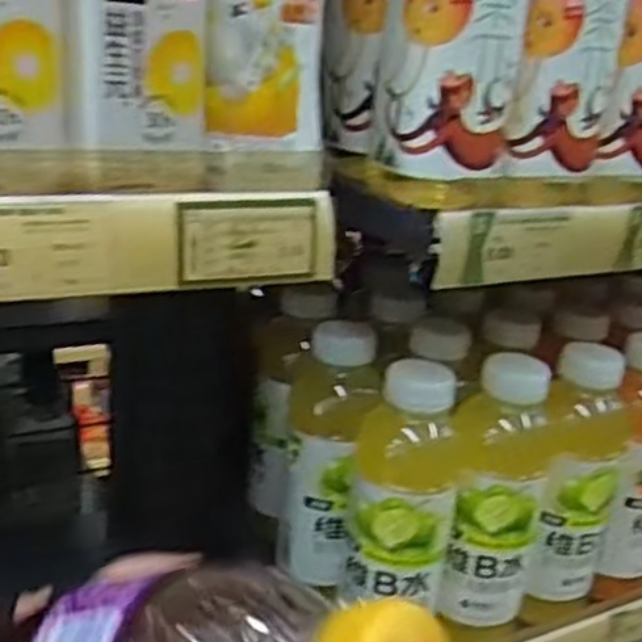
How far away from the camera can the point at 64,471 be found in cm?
74.7

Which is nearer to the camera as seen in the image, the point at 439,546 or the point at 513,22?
the point at 513,22

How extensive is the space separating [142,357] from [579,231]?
1.167 ft

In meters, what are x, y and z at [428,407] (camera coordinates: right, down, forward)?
(0.061, 0.049, 0.509)

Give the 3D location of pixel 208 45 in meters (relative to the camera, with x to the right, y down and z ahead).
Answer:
(-0.047, -0.116, 0.382)

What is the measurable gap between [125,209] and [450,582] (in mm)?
335

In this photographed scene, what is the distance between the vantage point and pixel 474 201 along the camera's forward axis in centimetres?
47.1

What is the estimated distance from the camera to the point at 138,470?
2.321 feet

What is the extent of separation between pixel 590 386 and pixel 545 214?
0.152m

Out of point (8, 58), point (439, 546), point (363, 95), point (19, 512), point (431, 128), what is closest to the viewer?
point (8, 58)

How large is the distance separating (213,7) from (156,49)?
0.125 feet

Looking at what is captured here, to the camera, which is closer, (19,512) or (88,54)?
(88,54)

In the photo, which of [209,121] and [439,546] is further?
[439,546]

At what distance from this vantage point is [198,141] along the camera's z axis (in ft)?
1.254

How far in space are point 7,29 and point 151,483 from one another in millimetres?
447

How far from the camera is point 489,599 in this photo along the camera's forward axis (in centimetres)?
57.1

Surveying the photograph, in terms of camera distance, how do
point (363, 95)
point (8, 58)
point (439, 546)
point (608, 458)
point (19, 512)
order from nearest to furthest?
point (8, 58) < point (363, 95) < point (439, 546) < point (608, 458) < point (19, 512)

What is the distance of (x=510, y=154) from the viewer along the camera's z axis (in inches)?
18.19

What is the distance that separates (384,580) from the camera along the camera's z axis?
532mm

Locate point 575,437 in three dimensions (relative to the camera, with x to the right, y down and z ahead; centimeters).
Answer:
(16.7, 7.7, 58.2)

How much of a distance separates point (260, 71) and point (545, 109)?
0.158 metres

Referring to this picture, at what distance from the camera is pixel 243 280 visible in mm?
393

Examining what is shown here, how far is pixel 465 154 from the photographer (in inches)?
17.28
